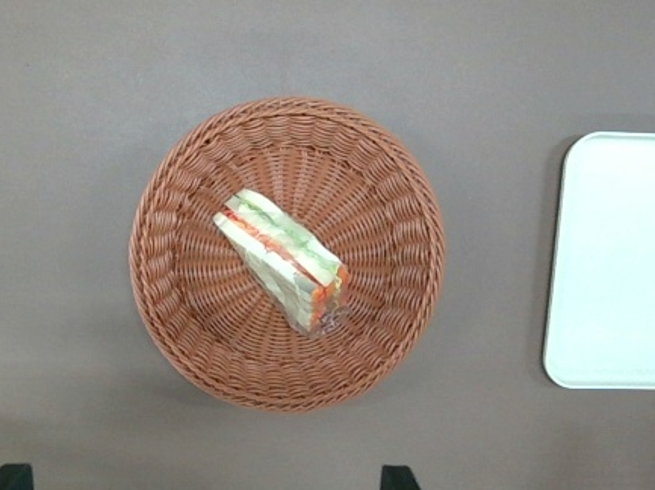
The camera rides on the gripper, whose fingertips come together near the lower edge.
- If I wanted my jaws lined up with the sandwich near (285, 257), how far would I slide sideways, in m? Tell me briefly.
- Looks like 0.040 meters right.
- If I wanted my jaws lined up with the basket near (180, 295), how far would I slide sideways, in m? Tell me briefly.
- Looks like 0.060 meters left.
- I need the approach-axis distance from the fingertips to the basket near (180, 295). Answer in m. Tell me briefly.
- About 0.425 meters.
